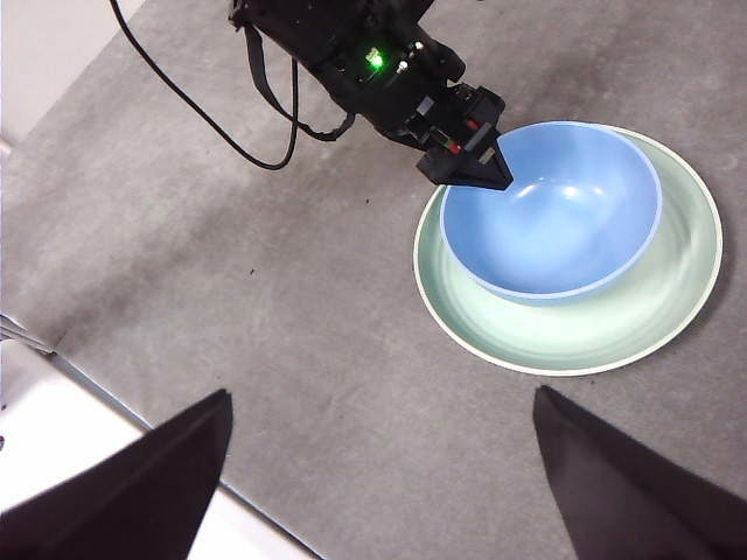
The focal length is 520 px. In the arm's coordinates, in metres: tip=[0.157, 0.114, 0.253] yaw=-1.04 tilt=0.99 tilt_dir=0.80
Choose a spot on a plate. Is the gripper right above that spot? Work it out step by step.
Plate: pixel (584, 333)
Where the gripper would land: (531, 532)
Error right in the image ≈ 0.053 m
Error up in the image ≈ 0.115 m
Image right, in the arm's axes = (cos(yaw), sin(yaw)) = (cos(-1.04), sin(-1.04)) = (0.506, -0.862)
Image up, in the arm's axes = (-sin(yaw), cos(yaw)) = (0.862, 0.506)
Move = error right × image right + error up × image up = 0.053 × (0.506, -0.862) + 0.115 × (0.862, 0.506) = (0.126, 0.013) m
Target = tip + move = (0.157, 0.114) + (0.126, 0.013) = (0.283, 0.127) m
Distance to move = √(0.126² + 0.013²) = 0.127 m
Lined up (within 0.02 m)? 0.127 ≥ 0.02, so no
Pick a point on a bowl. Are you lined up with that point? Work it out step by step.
Bowl: pixel (549, 210)
Where the gripper would land: (531, 532)
Error right in the image ≈ 0.046 m
Error up in the image ≈ 0.217 m
Image right, in the arm's axes = (cos(yaw), sin(yaw)) = (cos(-1.04), sin(-1.04)) = (0.506, -0.862)
Image up, in the arm's axes = (-sin(yaw), cos(yaw)) = (0.862, 0.506)
Move = error right × image right + error up × image up = 0.046 × (0.506, -0.862) + 0.217 × (0.862, 0.506) = (0.210, 0.070) m
Target = tip + move = (0.157, 0.114) + (0.210, 0.070) = (0.367, 0.184) m
Distance to move = √(0.210² + 0.070²) = 0.221 m
Lined up (within 0.02 m)? 0.221 ≥ 0.02, so no
